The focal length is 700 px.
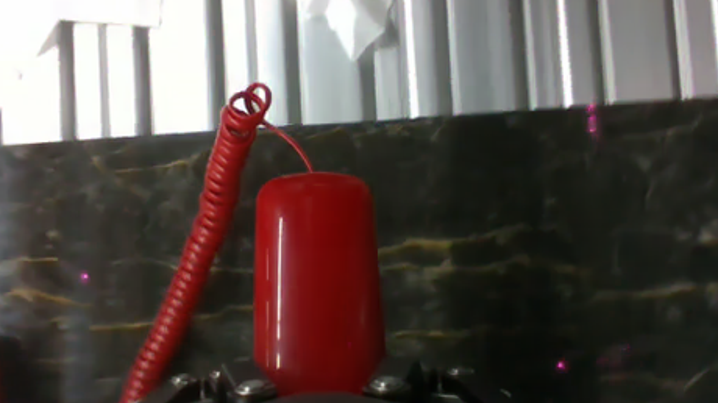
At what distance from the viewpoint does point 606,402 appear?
35.9cm

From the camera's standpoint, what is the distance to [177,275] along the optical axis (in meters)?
0.34

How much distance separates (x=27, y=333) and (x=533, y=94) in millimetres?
286

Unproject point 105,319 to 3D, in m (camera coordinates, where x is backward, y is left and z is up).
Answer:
(-0.359, 0.130, -0.060)

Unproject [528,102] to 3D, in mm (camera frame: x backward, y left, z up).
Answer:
(-365, -87, 51)

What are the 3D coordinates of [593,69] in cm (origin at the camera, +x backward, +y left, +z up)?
(-36.6, -12.1, 6.8)

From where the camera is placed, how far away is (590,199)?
36.2cm

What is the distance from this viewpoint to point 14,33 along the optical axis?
0.36 m

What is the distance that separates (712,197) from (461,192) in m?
0.12

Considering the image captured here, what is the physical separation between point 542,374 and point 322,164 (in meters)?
0.15

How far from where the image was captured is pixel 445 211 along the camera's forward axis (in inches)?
14.23

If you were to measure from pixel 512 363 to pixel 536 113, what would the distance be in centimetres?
12.6

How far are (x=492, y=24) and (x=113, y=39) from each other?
0.654 ft

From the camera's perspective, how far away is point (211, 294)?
1.181ft

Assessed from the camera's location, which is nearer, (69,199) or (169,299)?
(169,299)

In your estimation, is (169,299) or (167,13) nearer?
(169,299)

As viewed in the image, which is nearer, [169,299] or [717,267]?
[169,299]

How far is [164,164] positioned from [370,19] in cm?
13.0

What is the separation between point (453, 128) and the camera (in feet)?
1.19

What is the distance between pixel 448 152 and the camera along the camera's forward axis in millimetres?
363

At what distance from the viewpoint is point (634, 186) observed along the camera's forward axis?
362 millimetres
